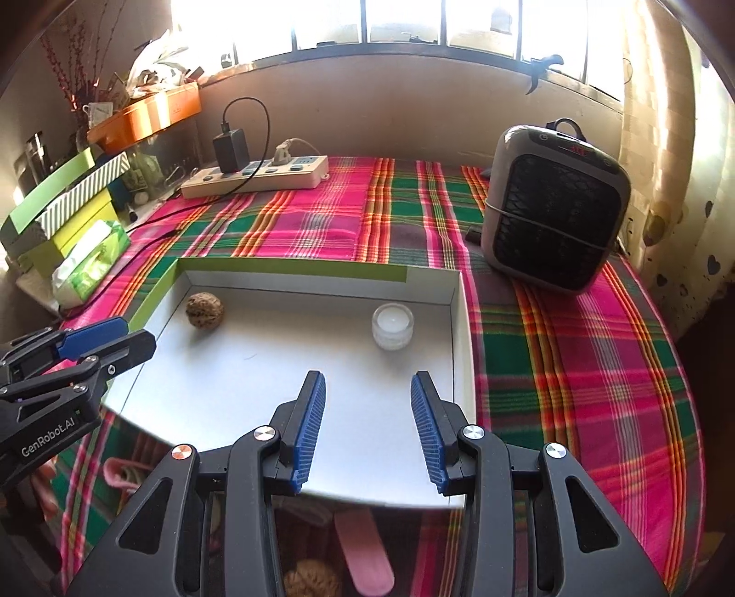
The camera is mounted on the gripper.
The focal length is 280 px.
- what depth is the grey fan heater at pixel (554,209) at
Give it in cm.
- 16.5 centimetres
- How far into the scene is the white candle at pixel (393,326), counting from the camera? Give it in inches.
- 6.9 inches
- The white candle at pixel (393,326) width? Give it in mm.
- 26 millimetres
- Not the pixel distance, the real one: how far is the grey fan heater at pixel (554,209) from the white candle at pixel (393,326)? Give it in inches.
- 5.8 inches
